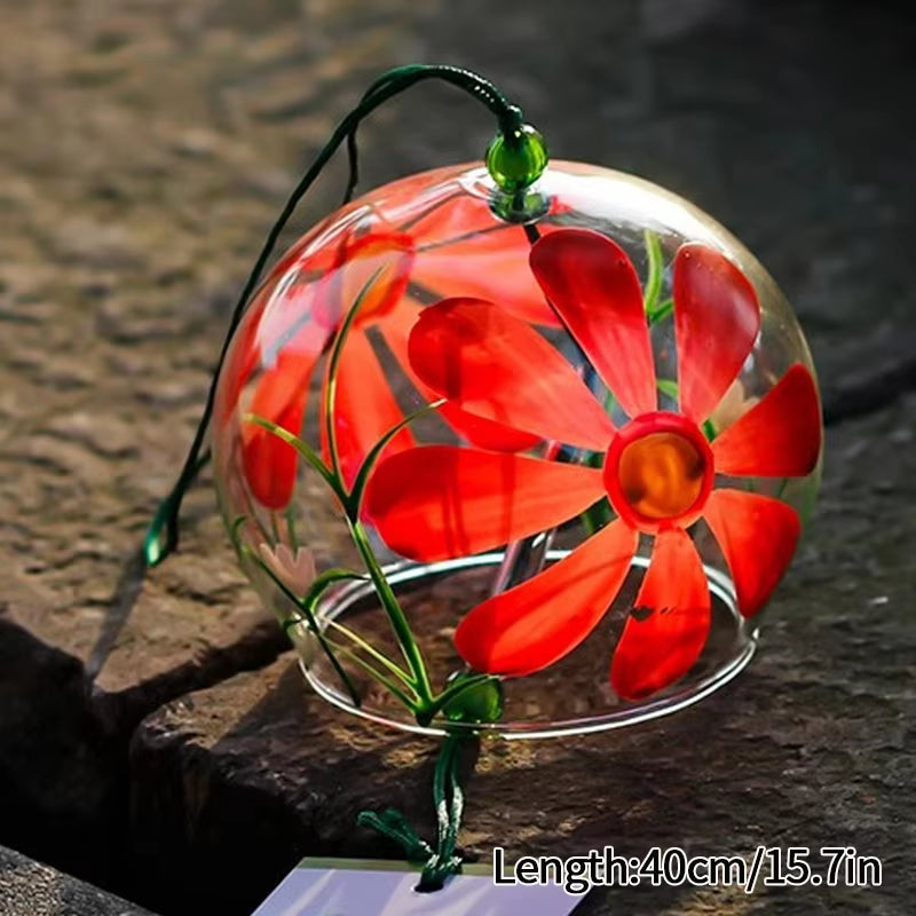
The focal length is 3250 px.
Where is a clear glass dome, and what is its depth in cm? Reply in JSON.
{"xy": [515, 450], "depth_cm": 42.7}
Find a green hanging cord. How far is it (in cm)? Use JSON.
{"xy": [380, 92], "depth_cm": 44.1}
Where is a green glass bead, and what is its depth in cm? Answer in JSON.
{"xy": [516, 159], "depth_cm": 43.6}
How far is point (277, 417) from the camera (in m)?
0.450
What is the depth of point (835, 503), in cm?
51.5
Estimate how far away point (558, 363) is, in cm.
42.7
